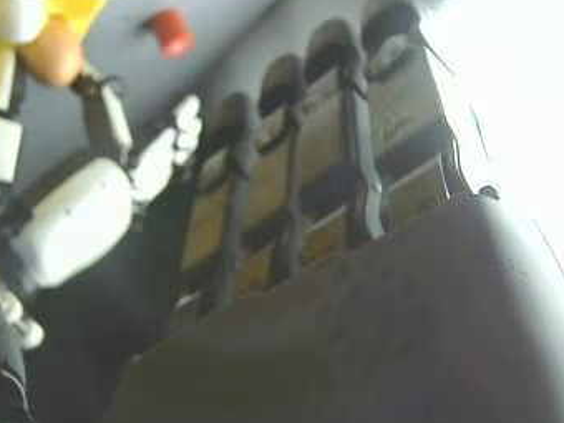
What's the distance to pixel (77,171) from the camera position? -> 13.1 inches
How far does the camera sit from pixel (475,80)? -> 23.7 inches
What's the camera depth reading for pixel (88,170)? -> 13.2 inches
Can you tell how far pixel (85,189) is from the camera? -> 12.9 inches
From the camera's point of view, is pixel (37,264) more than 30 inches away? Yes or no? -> No
